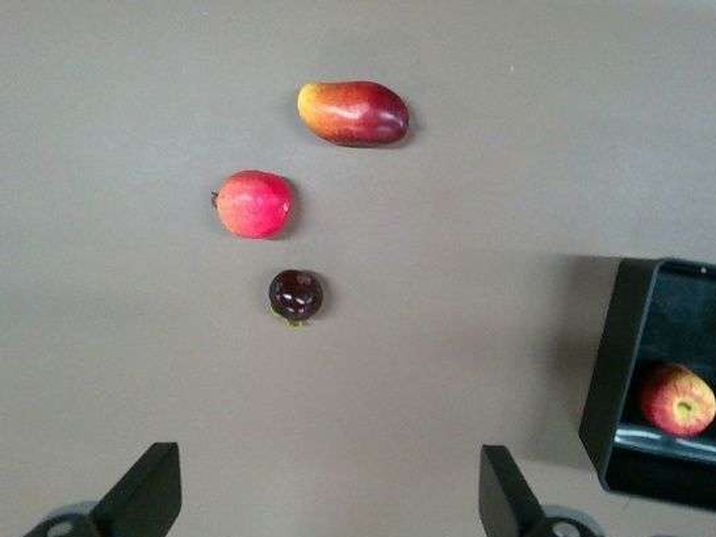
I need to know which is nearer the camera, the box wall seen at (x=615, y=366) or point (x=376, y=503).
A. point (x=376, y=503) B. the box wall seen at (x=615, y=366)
B
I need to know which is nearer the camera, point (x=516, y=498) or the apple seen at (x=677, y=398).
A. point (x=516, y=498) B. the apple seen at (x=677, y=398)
A
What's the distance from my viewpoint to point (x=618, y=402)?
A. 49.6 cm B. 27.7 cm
A
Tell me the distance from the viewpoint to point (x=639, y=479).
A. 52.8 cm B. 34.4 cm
A
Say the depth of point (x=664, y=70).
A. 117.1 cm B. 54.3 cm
B
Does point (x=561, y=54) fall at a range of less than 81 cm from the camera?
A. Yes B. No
A
